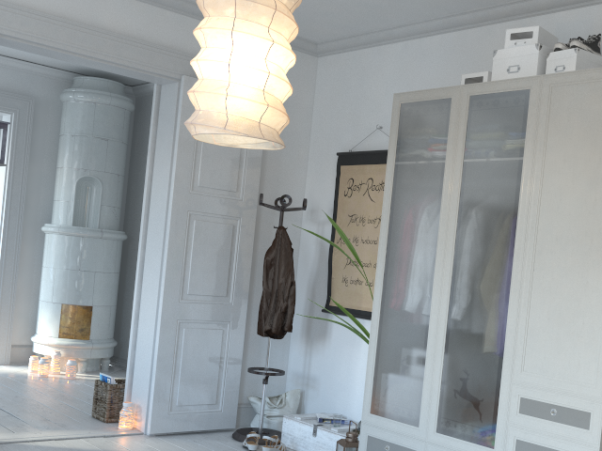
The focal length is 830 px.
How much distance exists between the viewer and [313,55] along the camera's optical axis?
246 inches

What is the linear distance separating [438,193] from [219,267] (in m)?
2.24

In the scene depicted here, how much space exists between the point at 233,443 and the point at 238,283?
3.58 ft

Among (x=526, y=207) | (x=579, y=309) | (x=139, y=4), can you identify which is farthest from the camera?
(x=139, y=4)

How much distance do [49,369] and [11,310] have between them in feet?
2.21

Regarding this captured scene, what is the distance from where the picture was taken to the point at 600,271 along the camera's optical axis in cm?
342

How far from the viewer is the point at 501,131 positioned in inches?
253

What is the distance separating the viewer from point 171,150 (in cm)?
554

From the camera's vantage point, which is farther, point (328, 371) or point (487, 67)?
point (328, 371)

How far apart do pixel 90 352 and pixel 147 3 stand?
3.62 meters

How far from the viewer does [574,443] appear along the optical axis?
11.2 feet

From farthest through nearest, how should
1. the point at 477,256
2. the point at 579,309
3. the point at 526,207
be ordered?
the point at 477,256 > the point at 526,207 > the point at 579,309

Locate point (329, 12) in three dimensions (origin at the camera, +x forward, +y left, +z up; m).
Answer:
(5.38, -0.19, 1.35)

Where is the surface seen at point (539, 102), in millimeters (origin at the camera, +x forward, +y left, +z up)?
(3754, -1079, 556)

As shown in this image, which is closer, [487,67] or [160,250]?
[487,67]

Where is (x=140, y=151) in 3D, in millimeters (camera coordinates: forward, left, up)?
(8523, 1599, 733)

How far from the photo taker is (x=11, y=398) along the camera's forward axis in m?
6.28

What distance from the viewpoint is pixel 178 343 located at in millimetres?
5508

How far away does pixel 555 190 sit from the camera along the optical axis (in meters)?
3.64

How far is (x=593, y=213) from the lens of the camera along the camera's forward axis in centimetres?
348

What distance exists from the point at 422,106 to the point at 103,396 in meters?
3.70

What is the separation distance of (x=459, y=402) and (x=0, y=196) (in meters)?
4.65
